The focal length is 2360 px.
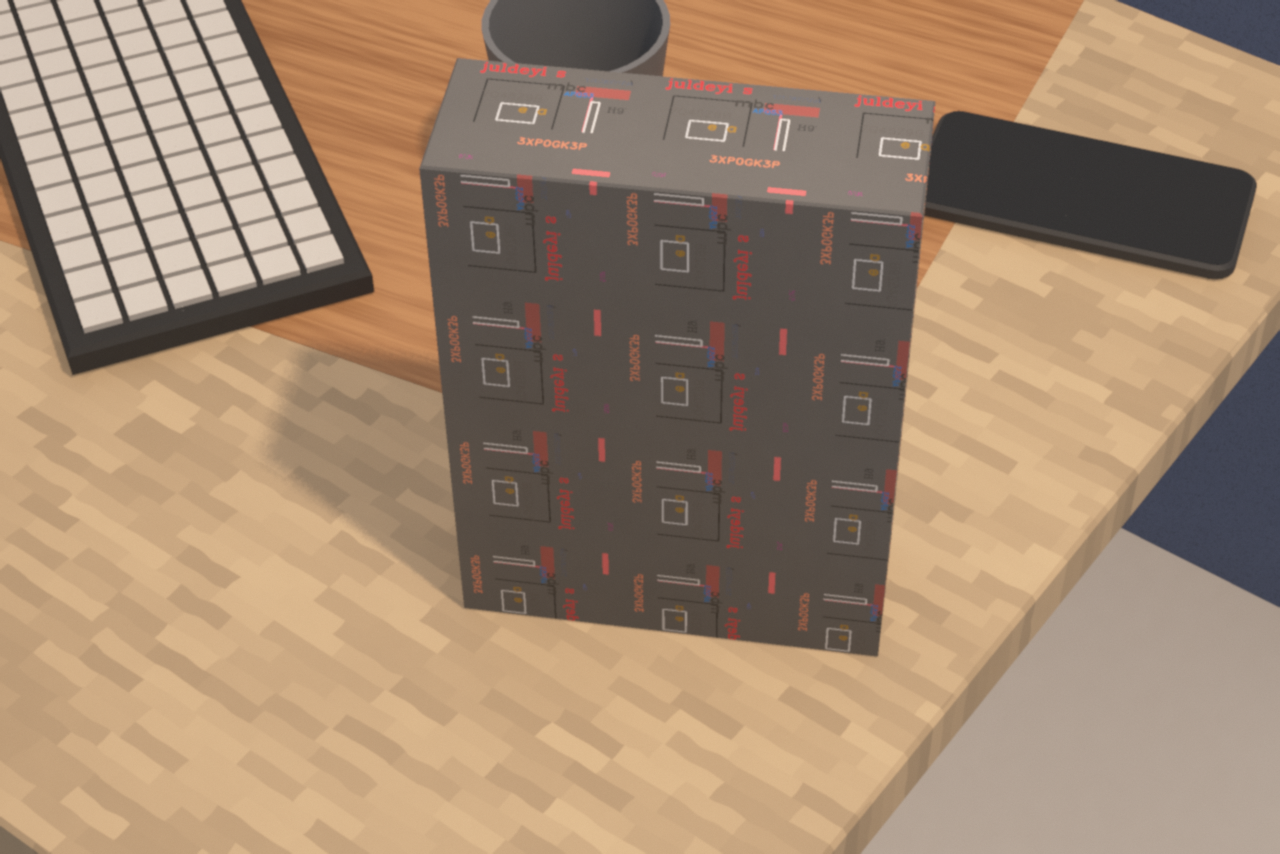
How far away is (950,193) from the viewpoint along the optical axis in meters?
1.034

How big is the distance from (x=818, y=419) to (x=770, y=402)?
0.017 meters

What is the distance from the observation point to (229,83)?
107.9cm

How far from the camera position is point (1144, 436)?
94.4 cm

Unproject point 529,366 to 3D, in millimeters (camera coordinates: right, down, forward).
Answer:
(-37, -20, 787)

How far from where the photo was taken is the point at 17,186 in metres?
1.035

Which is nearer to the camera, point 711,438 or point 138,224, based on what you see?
point 711,438

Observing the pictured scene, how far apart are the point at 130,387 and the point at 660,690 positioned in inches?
10.52

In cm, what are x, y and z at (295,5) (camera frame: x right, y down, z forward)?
(-16.7, -20.4, 114.7)

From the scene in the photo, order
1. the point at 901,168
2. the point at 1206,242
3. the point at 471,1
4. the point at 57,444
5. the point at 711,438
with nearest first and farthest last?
the point at 901,168 < the point at 711,438 < the point at 57,444 < the point at 1206,242 < the point at 471,1

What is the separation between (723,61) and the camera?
1.113 m

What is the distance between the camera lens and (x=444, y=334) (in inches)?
30.79

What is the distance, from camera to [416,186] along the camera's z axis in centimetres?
105.4

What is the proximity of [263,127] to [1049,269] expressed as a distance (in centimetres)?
35.3

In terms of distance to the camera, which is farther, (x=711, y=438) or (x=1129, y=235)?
(x=1129, y=235)

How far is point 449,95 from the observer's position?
29.69 inches

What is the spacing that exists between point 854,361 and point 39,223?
16.61 inches
